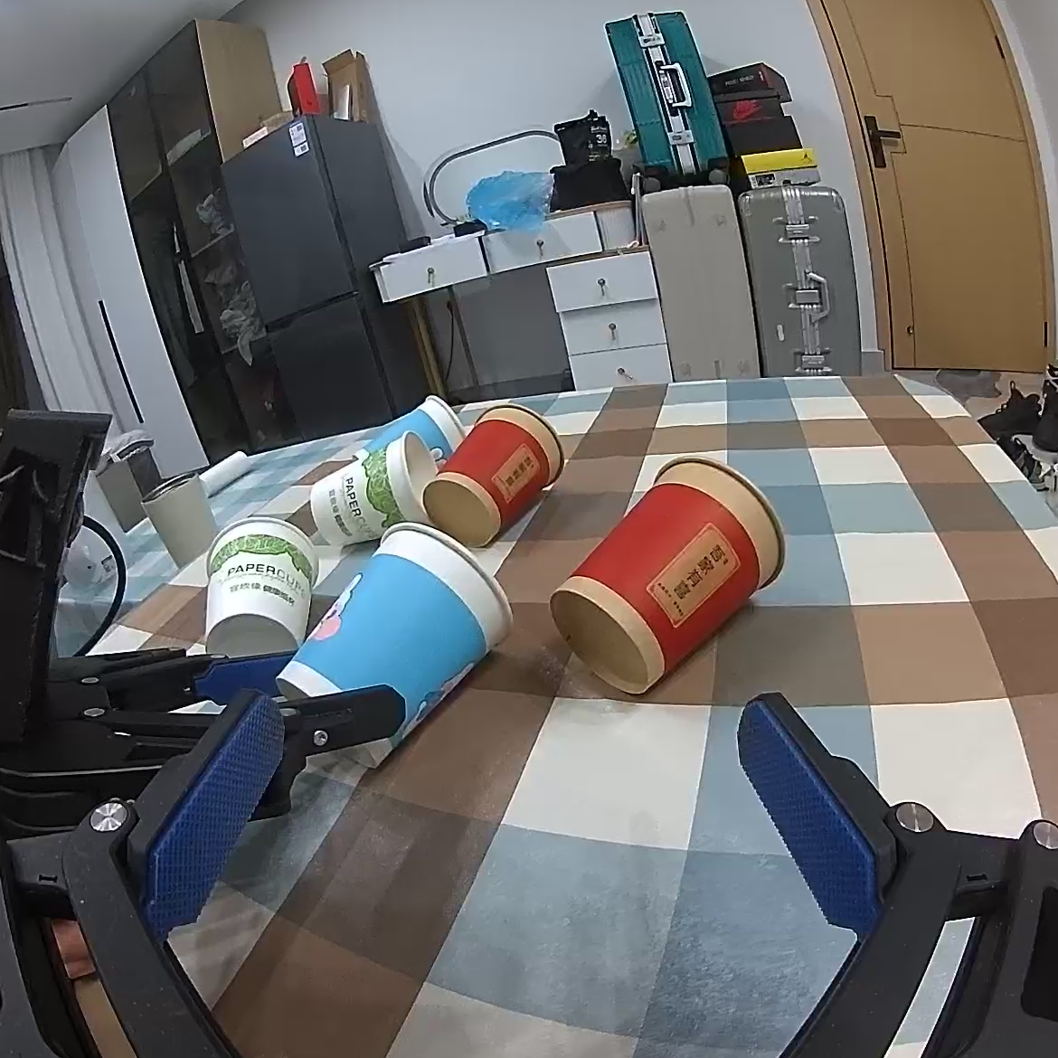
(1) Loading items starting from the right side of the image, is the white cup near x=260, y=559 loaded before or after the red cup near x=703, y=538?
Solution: after
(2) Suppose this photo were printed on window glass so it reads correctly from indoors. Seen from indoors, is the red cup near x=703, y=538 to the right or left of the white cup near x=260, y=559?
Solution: right
